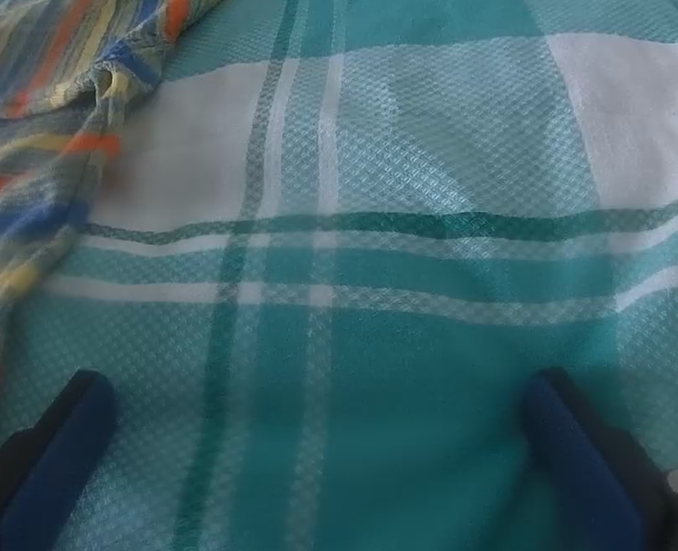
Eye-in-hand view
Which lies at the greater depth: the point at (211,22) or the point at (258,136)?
point at (211,22)
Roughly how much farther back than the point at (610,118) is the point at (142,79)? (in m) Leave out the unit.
0.040
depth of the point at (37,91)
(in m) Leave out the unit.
0.195
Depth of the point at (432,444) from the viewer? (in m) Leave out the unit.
0.094
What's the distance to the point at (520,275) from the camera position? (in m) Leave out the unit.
0.112
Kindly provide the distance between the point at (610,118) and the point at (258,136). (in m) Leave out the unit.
0.109
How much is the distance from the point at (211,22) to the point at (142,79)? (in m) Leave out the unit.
0.053
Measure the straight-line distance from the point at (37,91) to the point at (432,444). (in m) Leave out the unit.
0.218
